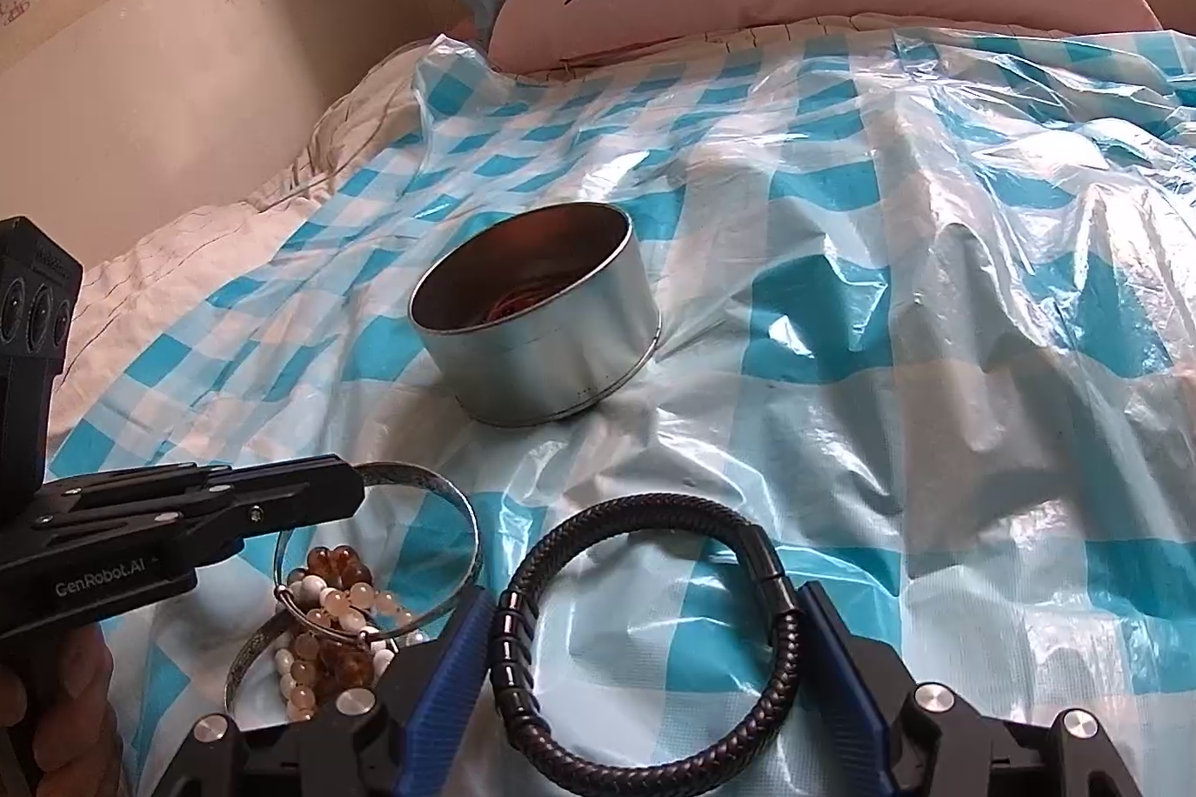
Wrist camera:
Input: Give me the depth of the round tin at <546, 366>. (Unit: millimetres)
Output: 187 millimetres.
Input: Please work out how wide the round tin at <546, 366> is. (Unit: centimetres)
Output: 8.8 centimetres.
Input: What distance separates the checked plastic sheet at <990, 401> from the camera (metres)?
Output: 0.130 metres.
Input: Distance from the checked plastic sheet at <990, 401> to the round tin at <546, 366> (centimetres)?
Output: 14.7 centimetres.
